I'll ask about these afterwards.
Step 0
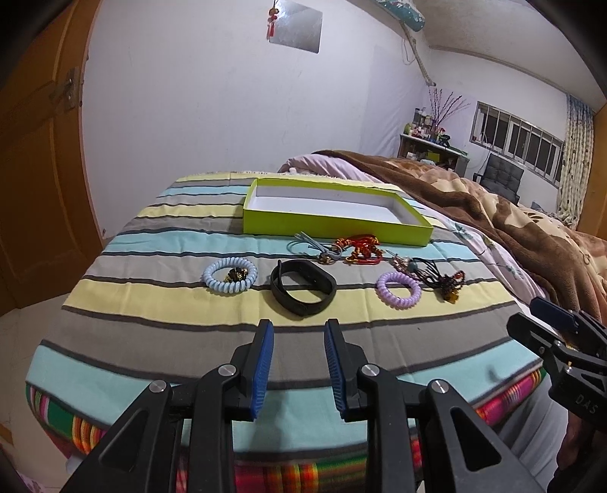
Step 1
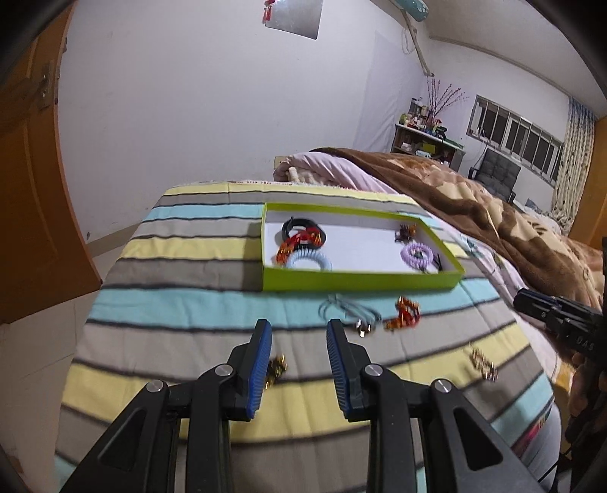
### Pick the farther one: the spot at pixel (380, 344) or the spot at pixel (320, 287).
The spot at pixel (320, 287).

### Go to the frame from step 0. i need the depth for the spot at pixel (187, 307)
Approximately 0.188 meters.

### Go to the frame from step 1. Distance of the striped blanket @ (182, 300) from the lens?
Approximately 0.218 meters.

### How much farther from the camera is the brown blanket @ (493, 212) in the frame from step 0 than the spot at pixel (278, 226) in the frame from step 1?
0.306 meters.

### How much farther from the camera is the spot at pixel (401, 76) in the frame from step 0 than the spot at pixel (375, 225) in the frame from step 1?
1.248 meters.

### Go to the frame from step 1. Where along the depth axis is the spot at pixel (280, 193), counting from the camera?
Approximately 0.442 meters.

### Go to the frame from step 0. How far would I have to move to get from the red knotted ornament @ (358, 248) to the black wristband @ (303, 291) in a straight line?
Approximately 0.099 meters.

